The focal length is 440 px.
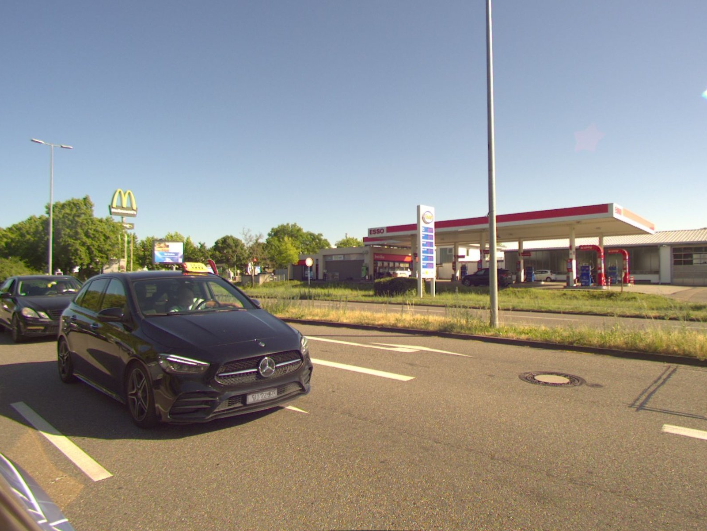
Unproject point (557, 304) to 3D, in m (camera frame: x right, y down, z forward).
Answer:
(11.42, 2.11, 24.17)

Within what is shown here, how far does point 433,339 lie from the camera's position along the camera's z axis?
31.4 ft

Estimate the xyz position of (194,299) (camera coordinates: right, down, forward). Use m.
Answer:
(-2.25, 0.47, 6.34)

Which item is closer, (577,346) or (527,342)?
(577,346)

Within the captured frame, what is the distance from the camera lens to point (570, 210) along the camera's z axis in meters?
31.9

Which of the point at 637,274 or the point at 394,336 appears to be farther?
the point at 637,274

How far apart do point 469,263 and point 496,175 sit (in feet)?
182

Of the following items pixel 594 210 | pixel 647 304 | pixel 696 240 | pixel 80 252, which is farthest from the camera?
pixel 80 252

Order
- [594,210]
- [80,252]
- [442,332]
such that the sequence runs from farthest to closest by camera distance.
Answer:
[80,252] > [594,210] > [442,332]

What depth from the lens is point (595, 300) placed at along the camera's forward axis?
1067 inches

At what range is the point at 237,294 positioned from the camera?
5874 mm

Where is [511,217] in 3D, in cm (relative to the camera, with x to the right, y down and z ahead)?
(1283, -376, 3507)

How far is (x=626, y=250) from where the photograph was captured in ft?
162

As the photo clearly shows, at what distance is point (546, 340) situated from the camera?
27.7 feet

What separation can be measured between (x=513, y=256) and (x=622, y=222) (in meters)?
28.9

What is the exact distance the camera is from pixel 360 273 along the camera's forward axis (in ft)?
184

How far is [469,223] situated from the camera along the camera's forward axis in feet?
124

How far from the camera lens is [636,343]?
742 cm

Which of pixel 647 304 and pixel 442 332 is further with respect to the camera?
pixel 647 304

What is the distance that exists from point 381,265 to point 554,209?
27097mm

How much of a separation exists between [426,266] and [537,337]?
2276 centimetres

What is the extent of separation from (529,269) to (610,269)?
7.76m

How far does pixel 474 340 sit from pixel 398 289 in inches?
893
